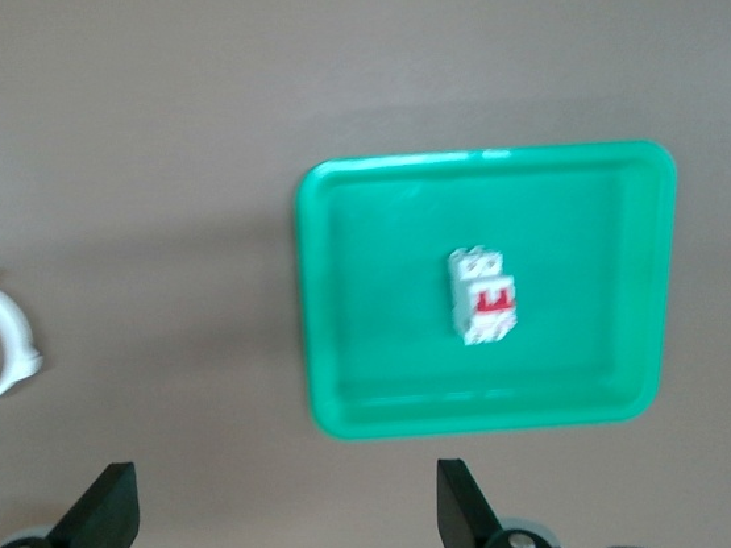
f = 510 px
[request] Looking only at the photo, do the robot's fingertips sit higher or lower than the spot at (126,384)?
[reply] Lower.
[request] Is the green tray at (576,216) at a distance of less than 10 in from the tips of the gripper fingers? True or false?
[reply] False.
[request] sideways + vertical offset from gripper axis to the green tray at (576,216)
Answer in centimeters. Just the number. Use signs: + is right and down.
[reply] 25.1, -8.6
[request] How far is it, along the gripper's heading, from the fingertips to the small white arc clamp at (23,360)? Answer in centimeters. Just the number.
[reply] 31.2
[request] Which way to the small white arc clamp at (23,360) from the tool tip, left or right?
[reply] left
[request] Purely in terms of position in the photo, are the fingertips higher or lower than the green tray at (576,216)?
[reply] Lower.
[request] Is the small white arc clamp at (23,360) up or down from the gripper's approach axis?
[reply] down
